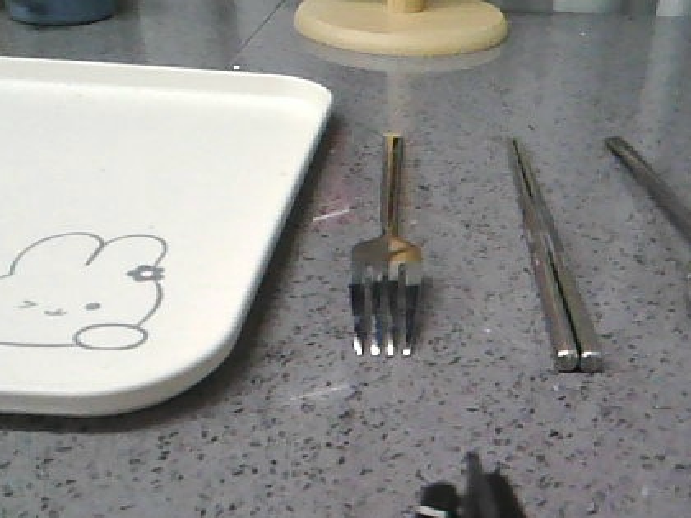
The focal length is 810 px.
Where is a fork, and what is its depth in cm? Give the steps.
Location: (385, 262)
Endpoints: (358, 243), (417, 247)
Span in pixels = √((417 − 358)² + (247 − 243)²) = 59 px
Real span ≈ 2.0 cm
Distance = focal length × real span ÷ span in pixels = 810 × 2.0 ÷ 59 = 27.5 cm
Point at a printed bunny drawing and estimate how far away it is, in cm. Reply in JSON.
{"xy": [74, 290], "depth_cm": 26.2}
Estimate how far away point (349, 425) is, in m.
0.217
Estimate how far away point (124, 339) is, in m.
0.241
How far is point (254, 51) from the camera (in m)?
0.505
